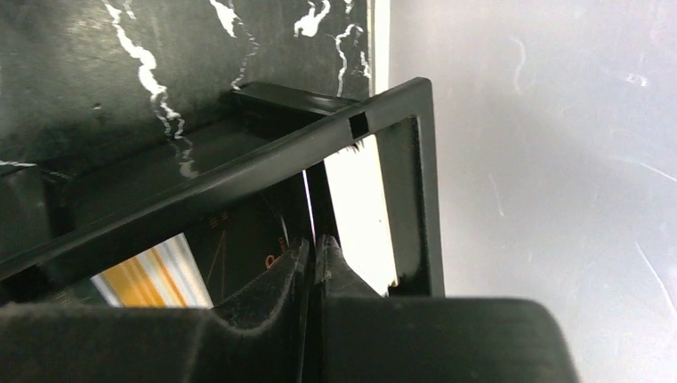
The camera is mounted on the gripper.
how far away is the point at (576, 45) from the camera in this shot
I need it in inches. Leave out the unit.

6.7

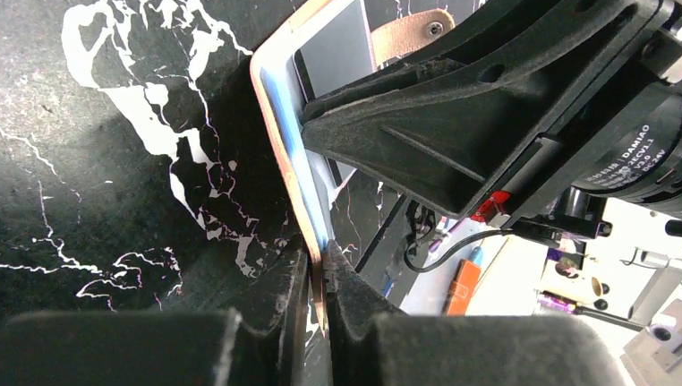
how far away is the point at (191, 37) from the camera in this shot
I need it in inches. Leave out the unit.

4.9

